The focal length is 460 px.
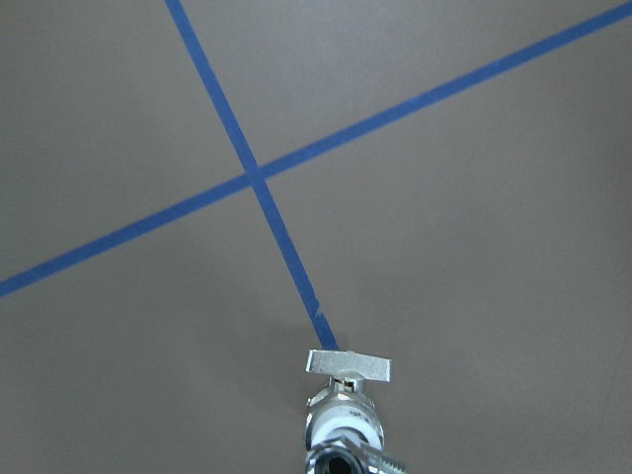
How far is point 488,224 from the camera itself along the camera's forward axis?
0.32 metres

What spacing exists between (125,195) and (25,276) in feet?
0.29

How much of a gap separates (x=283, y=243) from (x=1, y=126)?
0.718 feet

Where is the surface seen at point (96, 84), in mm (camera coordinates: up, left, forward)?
(108, 158, 326)

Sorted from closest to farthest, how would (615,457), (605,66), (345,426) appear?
(345,426)
(615,457)
(605,66)

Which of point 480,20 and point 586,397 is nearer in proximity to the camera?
point 586,397

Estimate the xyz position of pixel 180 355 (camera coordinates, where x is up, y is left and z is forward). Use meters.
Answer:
(-0.081, 0.092, 0.307)

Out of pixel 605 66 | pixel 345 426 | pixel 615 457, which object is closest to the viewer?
pixel 345 426

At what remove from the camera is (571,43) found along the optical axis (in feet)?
1.07

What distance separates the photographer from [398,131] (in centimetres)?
32.2

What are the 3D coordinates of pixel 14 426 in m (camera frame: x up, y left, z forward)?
(-0.128, 0.203, 0.304)

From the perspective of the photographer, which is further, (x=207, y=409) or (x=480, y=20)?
(x=480, y=20)

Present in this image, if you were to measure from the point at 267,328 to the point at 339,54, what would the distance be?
0.657 ft

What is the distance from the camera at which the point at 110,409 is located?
0.998 ft

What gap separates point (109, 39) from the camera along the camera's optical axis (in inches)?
12.99

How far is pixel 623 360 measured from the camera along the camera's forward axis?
305mm

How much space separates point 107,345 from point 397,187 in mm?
226

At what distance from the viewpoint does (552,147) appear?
1.050ft

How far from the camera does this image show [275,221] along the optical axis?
1.036 feet

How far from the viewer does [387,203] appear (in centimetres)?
31.7

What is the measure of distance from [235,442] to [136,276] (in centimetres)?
13.0

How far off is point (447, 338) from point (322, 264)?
0.10m
